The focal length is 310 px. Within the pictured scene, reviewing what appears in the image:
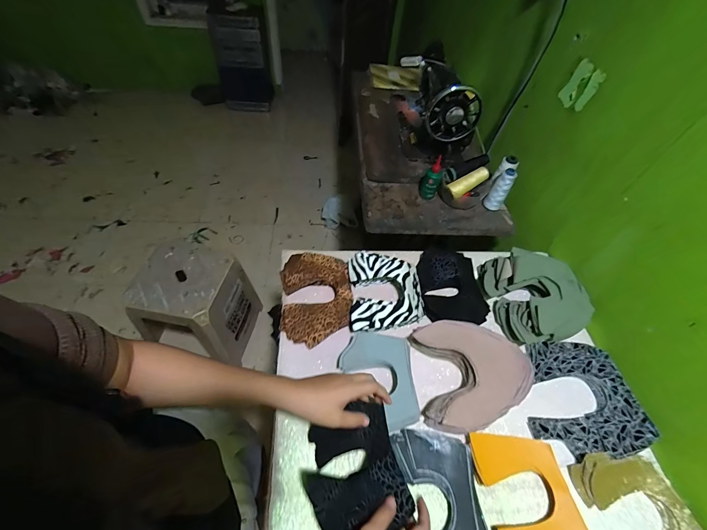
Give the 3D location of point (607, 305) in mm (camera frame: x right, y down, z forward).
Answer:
(481, 76, 589)

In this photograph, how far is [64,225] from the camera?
1.56 metres

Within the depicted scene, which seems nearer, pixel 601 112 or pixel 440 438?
pixel 440 438

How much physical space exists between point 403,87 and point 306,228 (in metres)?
0.82

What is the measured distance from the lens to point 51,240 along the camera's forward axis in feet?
5.05

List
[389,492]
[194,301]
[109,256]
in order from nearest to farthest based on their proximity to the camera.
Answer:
[389,492] → [194,301] → [109,256]

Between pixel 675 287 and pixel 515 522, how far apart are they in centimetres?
41.9

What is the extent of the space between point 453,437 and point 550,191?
0.59 meters

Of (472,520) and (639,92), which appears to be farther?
(639,92)

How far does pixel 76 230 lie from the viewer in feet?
5.09

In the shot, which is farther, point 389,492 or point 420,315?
point 420,315

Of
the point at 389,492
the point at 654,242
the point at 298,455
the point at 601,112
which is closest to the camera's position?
the point at 389,492

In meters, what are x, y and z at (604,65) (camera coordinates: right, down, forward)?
(0.478, -0.380, 0.591)

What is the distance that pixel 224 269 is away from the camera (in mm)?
1020

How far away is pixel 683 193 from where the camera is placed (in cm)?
46.0

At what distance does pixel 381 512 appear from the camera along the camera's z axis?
0.36 meters

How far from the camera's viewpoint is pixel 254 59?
6.549 feet

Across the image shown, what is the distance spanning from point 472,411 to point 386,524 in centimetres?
20.6

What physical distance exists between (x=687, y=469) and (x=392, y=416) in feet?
1.46

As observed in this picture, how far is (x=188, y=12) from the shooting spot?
2002 mm

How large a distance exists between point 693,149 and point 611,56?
25.6cm

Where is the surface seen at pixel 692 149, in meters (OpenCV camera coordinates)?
(0.488, -0.167, 0.448)

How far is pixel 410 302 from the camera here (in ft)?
1.91
